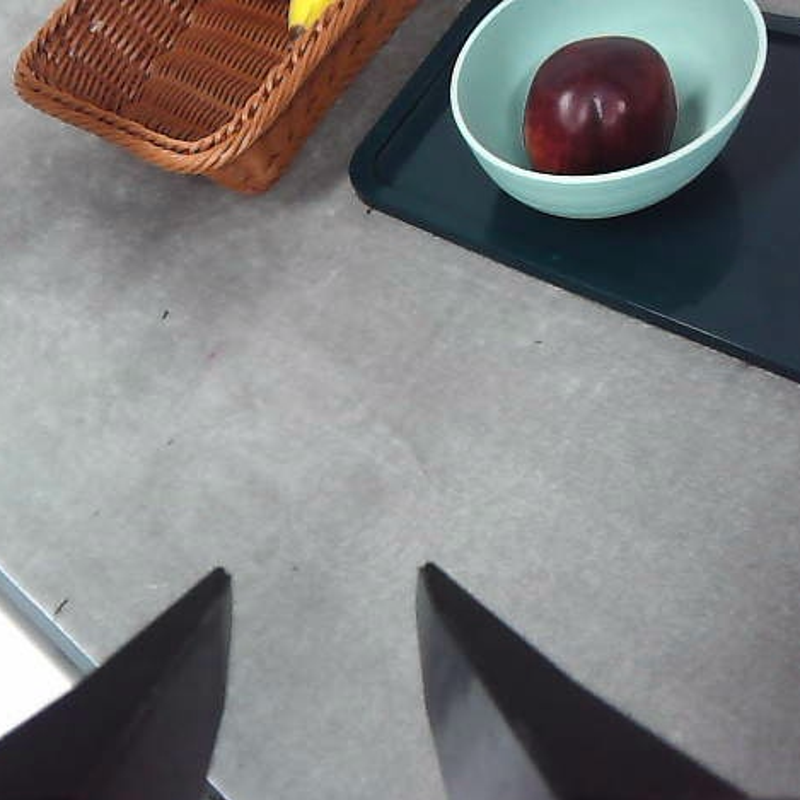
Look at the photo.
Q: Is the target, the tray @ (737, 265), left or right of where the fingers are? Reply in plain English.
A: To center on the tray @ (737, 265), the arm must translate right.
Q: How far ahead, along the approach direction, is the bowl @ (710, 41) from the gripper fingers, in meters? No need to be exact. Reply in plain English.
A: Along the tool axis, the bowl @ (710, 41) sits beyond the tool tip by 0.25 meters.
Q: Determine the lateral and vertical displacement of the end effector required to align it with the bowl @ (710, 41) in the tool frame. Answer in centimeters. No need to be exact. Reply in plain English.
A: To center the bowl @ (710, 41) on the tool axis, the gripper moves 16 centimeters to the right and 10 centimeters up.
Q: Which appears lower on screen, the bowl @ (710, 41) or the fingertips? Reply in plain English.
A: The fingertips are lower in the shot.
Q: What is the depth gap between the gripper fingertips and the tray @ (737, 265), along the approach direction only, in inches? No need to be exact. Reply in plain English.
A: Only counting the approach direction, the tray @ (737, 265) is forward of the fingertip plane by 8 inches.
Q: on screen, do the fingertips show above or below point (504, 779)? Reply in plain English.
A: In the photo, the fingertips are above point (504, 779).
